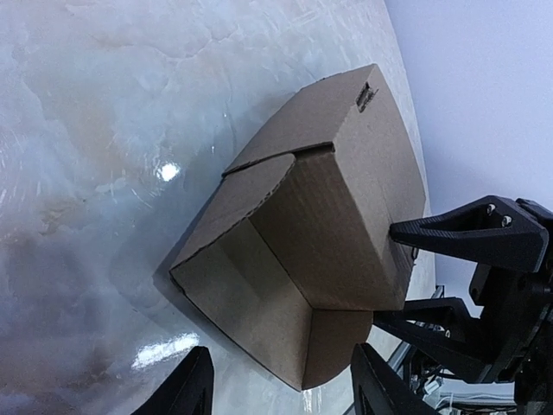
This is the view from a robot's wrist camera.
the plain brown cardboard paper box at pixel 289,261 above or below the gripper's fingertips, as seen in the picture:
above
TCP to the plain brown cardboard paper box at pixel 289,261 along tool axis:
0.072 m
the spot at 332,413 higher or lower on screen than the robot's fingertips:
lower
